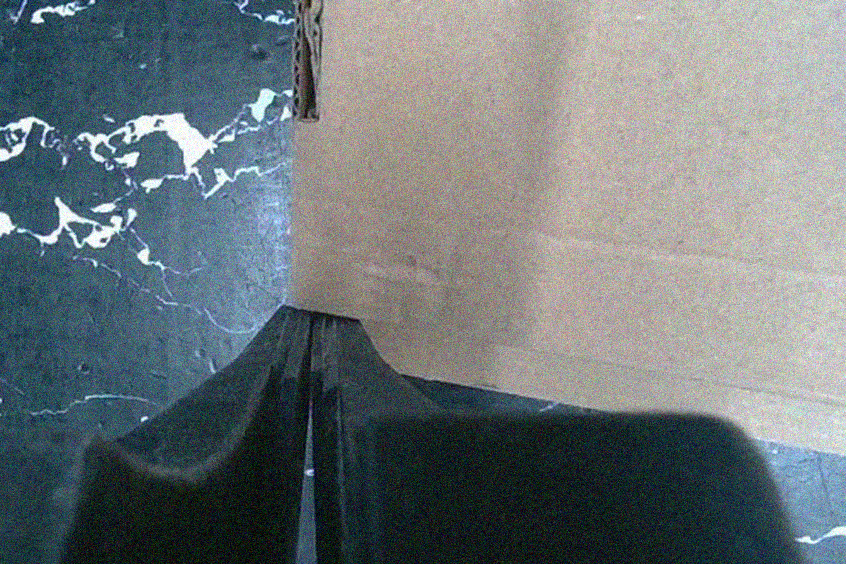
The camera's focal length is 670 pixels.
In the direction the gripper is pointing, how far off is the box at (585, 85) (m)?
0.006 metres
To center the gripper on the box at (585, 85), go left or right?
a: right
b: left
a: right
